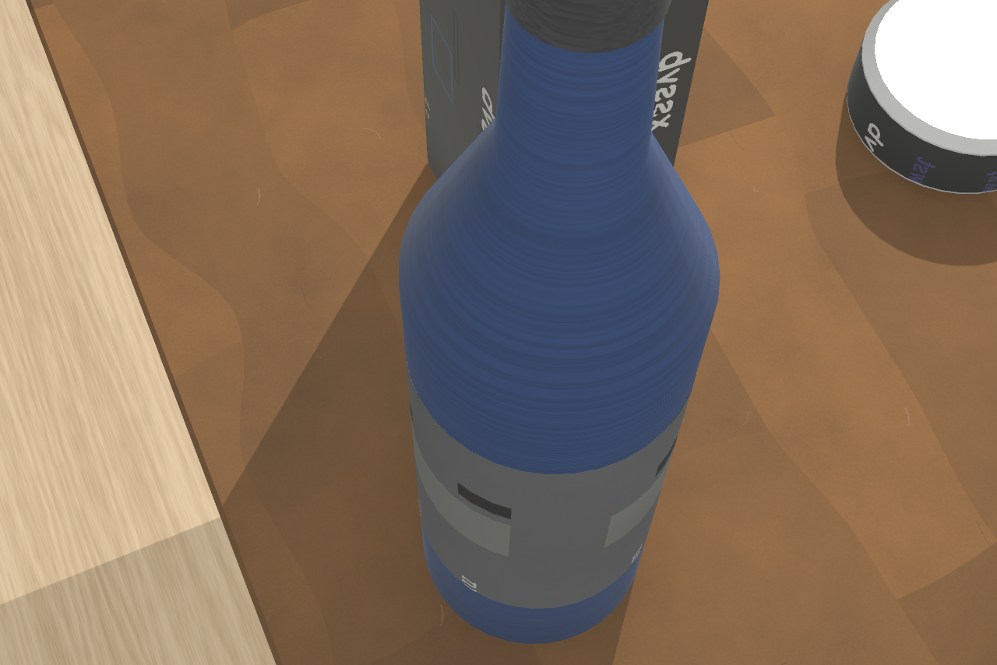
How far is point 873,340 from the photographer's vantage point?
1.792 feet

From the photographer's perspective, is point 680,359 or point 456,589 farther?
point 456,589

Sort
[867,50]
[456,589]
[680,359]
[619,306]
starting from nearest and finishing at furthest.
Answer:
[619,306] → [680,359] → [456,589] → [867,50]

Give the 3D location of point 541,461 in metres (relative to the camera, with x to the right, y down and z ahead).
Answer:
(0.010, 0.031, 0.351)

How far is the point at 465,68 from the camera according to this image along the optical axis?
469 mm

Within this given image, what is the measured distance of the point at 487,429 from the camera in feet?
1.127

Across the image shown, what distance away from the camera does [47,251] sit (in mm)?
1308

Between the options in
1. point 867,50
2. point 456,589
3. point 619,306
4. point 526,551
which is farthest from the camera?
point 867,50

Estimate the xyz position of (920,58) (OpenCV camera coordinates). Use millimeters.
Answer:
(164, -106, 565)

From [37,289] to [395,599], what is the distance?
0.886m

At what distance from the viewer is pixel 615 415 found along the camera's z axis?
0.332 m

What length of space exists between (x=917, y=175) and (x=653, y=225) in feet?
0.983

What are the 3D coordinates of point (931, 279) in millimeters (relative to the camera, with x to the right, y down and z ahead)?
(166, -20, 559)

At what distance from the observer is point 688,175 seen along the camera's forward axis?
1.903 feet

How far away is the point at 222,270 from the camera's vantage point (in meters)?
0.557

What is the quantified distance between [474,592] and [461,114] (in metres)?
0.161

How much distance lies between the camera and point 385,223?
0.568 metres

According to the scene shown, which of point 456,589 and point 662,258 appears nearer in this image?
point 662,258

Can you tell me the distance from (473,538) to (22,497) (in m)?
0.876

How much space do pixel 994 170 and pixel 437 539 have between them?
26.8 centimetres

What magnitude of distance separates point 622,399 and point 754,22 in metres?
0.335

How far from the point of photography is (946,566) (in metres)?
0.505

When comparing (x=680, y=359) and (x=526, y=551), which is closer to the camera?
(x=680, y=359)
